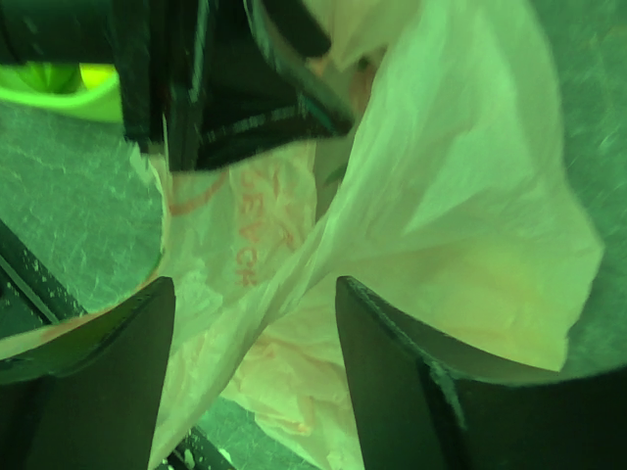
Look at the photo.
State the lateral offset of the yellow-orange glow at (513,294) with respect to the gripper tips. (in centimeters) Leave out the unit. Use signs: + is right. +14.2
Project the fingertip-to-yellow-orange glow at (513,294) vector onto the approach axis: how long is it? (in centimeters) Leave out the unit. 4.1
